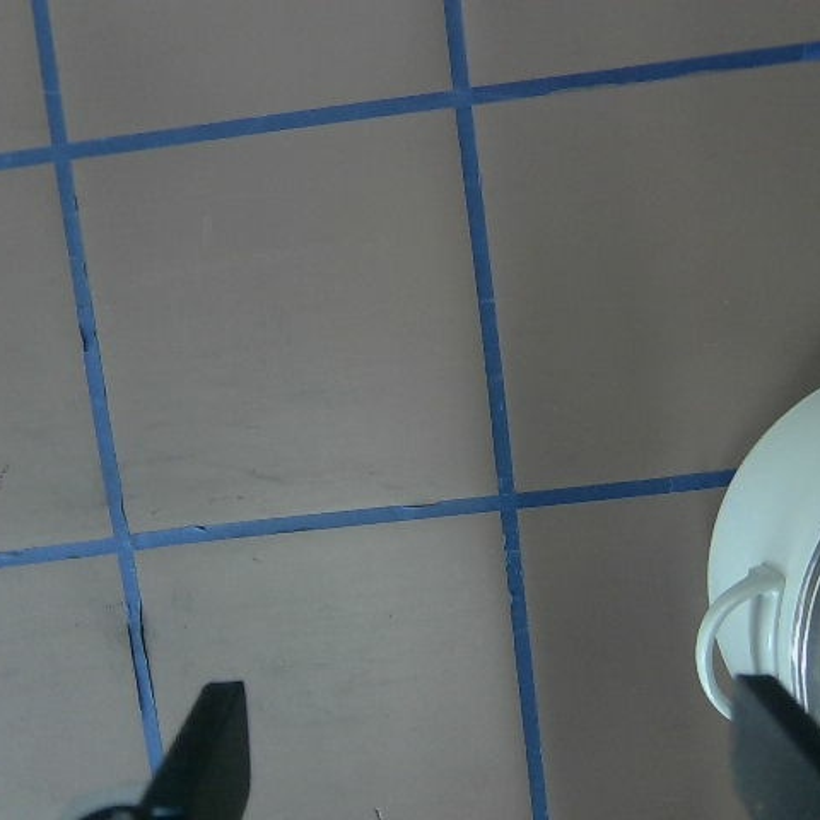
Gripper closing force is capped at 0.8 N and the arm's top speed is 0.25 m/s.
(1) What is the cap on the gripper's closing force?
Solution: 0.8 N
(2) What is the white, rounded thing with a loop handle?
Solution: It looks like a white pot or similar container, only partly in view.
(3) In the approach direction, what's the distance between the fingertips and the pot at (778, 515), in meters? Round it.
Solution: 0.22
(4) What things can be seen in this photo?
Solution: A grey-brown surface marked with a grid of blue tape, part of a white container with a handle, and dark gripper fingers at the bottom.
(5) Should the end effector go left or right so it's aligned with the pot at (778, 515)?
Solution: right
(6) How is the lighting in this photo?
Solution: Fairly dim and even
